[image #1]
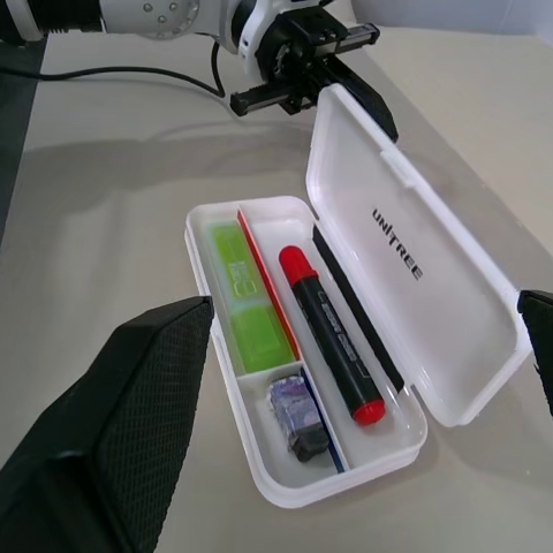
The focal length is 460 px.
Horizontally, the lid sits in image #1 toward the right.
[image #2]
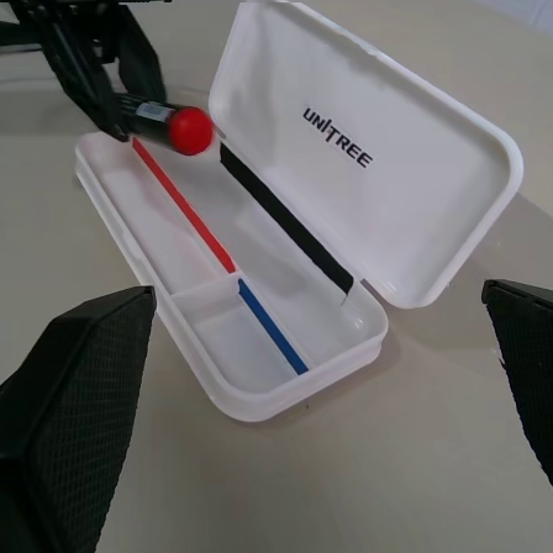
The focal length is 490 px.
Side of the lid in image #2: right.
